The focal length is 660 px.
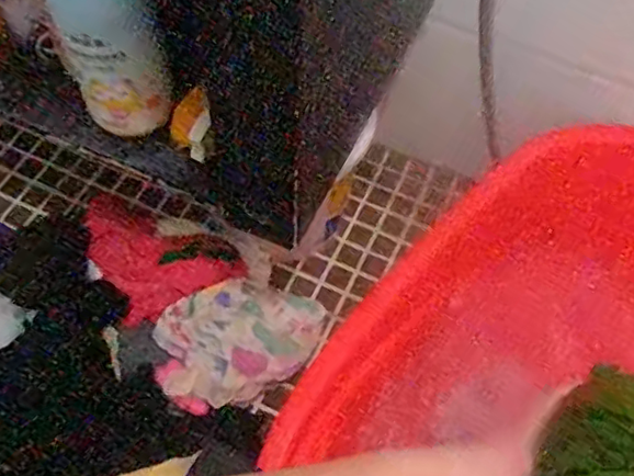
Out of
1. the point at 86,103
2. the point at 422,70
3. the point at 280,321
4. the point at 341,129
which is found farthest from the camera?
the point at 422,70

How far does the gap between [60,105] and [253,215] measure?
28.9cm

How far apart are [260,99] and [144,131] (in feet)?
0.450

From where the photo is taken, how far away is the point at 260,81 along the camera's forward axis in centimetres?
73.0

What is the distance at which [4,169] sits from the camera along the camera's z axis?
23.80 inches

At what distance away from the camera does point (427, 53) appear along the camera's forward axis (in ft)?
3.606

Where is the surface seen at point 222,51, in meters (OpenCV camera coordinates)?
(-0.097, -0.190, 0.673)

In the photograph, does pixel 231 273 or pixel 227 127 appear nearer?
pixel 227 127

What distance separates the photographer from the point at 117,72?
0.622 metres

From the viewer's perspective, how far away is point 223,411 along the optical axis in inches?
34.47

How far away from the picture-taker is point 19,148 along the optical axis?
593 mm

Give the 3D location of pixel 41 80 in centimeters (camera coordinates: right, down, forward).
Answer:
(-24.0, -13.7, 57.5)

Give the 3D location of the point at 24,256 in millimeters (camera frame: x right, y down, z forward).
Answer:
(-300, 19, 679)

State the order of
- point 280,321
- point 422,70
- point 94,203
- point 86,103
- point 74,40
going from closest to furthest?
point 74,40 → point 86,103 → point 94,203 → point 280,321 → point 422,70

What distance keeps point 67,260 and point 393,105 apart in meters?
0.631

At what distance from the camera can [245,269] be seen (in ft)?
3.133

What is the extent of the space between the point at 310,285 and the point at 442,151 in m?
0.349

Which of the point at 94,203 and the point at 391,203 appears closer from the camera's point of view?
the point at 94,203

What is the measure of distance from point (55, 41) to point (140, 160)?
0.192m

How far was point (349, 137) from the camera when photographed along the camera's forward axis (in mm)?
823

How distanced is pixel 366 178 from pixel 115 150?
550 mm

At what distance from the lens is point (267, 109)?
2.488ft

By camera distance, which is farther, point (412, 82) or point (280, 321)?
point (412, 82)
